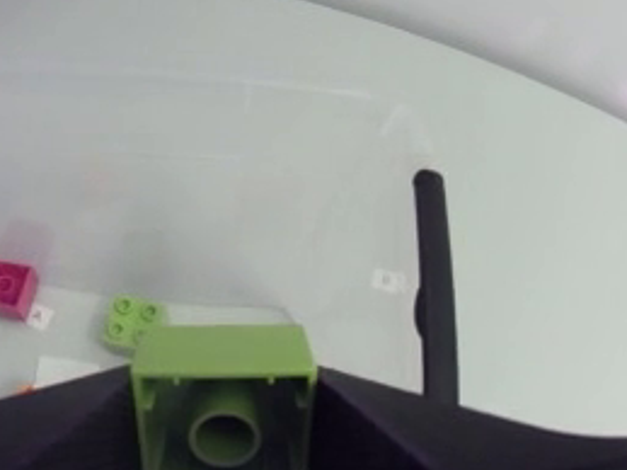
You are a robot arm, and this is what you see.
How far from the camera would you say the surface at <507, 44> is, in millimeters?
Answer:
500
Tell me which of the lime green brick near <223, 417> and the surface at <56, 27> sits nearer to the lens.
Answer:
lime green brick near <223, 417>
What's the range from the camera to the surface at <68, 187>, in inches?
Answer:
9.9
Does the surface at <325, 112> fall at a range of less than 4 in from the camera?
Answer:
no
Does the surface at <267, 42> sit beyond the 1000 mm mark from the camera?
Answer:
no
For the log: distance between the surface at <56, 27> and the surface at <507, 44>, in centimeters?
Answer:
43.4
